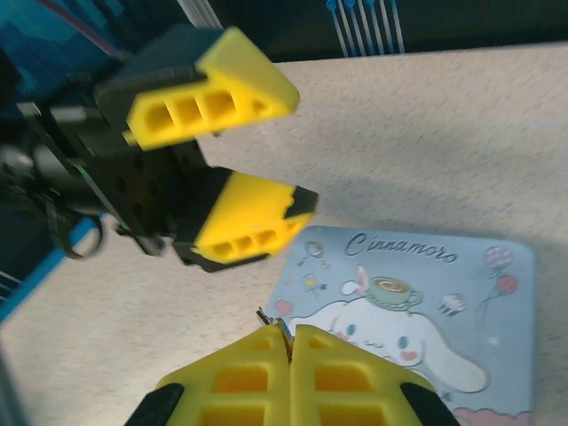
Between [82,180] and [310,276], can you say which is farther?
[310,276]

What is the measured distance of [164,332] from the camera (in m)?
0.406

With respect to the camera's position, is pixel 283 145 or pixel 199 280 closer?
pixel 199 280

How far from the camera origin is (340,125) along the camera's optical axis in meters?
0.507

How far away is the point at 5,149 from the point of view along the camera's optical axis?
0.569 feet

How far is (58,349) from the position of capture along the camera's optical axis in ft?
1.538

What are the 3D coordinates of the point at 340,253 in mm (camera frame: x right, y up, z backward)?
(44, -29, -277)

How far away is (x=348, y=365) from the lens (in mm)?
71

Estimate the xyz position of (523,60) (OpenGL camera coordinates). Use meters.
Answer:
(0.298, 0.195, -0.431)

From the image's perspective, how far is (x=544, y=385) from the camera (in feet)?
0.765

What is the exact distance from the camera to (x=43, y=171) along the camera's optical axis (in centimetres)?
16.7

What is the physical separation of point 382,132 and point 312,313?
0.293 meters

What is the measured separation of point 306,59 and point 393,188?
43.2 centimetres

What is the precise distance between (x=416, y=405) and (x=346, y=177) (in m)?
0.392

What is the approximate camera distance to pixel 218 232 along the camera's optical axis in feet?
0.570

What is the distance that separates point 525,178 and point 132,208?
1.144ft

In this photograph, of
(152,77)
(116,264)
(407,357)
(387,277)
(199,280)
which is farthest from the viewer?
(116,264)
